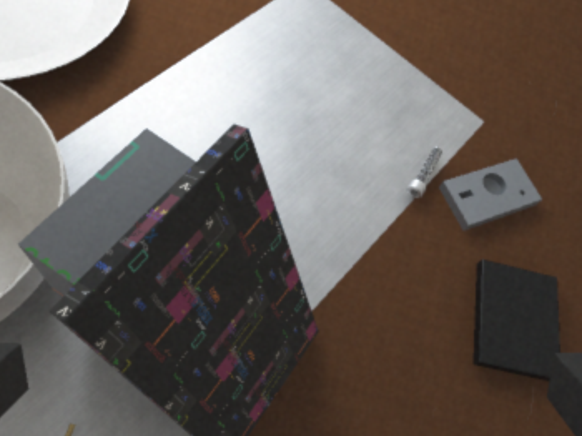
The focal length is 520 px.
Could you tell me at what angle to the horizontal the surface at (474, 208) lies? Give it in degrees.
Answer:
about 0 deg
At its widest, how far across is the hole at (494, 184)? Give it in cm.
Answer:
about 2 centimeters
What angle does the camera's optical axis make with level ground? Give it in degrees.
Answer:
about 61 deg
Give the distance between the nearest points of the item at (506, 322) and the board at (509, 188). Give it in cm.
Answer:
about 3 centimeters
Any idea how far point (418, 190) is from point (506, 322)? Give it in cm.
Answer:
about 11 centimeters
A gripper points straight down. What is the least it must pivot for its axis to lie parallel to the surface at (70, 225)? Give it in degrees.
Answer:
about 90 deg
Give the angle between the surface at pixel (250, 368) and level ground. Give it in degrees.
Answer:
about 66 deg
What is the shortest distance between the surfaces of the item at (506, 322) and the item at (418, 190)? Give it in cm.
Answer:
about 6 centimeters
